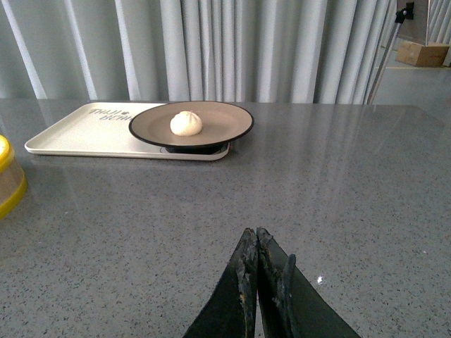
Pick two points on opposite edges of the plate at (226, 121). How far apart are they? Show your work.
True span ~ 21.9 cm
Edges: (130, 130), (253, 119)
Span in the image = sqrt((253 - 130)**2 + (130 - 119)**2) = 123 px
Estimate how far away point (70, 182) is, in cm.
43.2
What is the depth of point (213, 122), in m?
0.564
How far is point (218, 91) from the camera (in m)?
0.768
